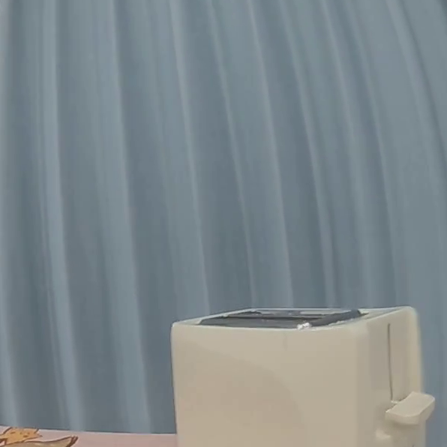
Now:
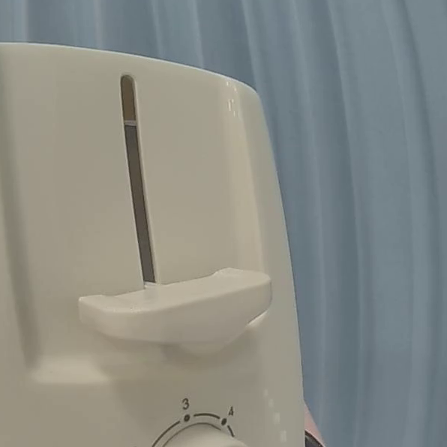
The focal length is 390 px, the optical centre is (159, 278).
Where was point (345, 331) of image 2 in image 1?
hidden
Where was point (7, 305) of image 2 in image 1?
[373, 416]
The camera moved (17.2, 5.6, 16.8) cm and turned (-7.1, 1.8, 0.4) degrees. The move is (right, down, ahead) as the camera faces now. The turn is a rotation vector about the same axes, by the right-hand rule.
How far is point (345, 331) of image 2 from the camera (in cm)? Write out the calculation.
Same point in image 1: hidden, so can't triangulate
Estimated depth ≈ 75.2 cm
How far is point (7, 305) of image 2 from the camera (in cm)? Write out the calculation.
Same point in image 1: (373, 416)
Lens distortion: too large to triangulate
Estimated depth ≈ 8.2 cm
